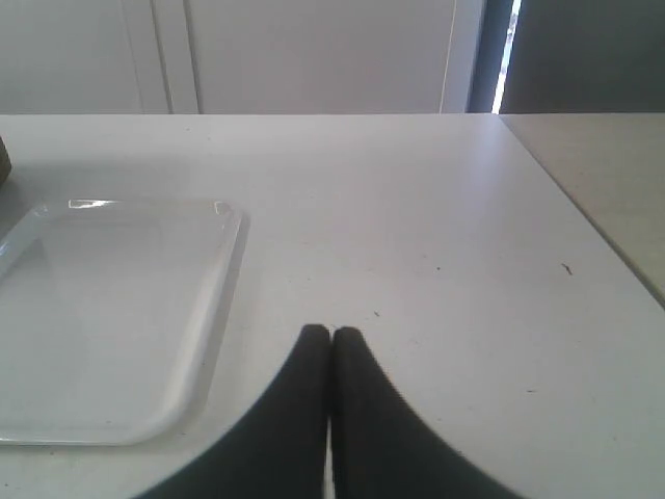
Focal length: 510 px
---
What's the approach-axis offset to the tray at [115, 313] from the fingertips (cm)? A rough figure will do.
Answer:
The gripper's remaining advance to be level with the tray at [115, 313] is 23 centimeters.
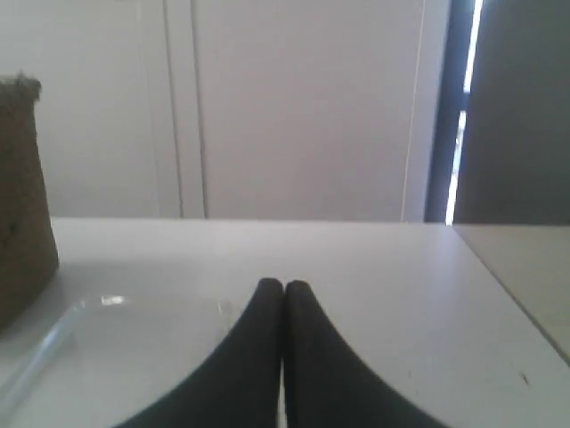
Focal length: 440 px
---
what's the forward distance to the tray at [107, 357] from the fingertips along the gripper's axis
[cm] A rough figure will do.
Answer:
The axial distance from the jaws to the tray at [107, 357] is 26 centimeters.
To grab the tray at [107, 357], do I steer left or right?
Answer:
To center on the tray at [107, 357], the arm must translate left.
